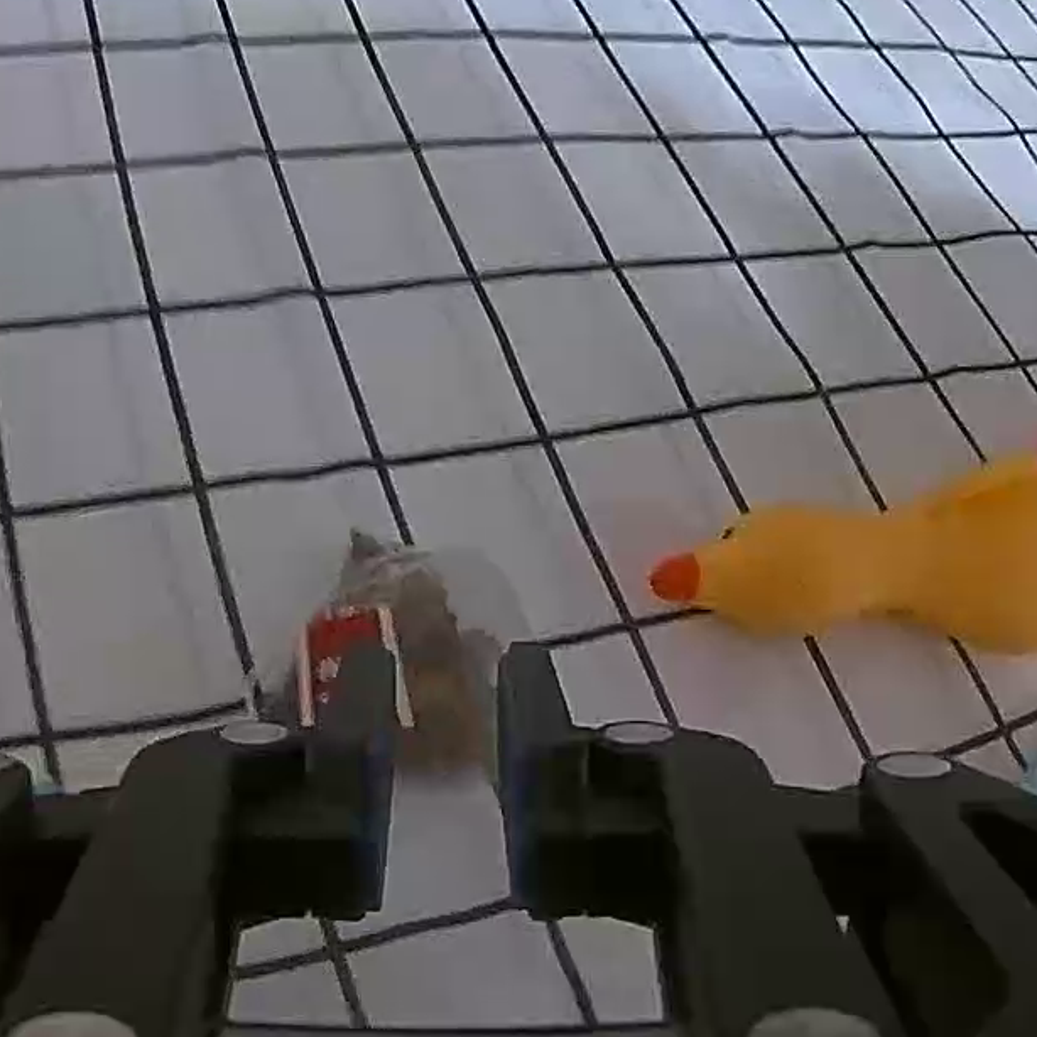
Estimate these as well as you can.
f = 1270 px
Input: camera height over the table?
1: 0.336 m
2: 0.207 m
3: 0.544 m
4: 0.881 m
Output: 2
